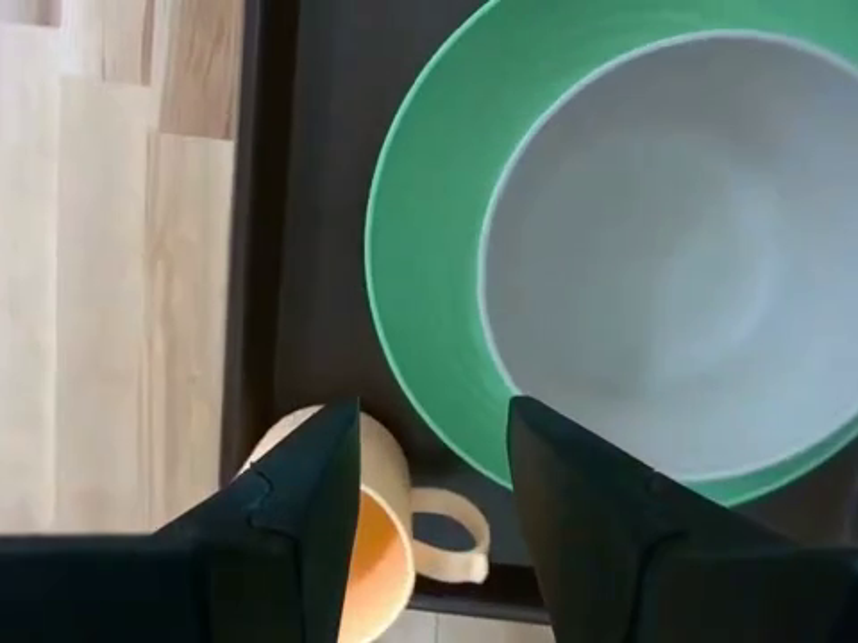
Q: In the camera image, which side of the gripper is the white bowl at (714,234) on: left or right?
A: right
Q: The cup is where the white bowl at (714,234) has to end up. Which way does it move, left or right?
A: left
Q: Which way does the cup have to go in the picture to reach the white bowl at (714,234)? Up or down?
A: up
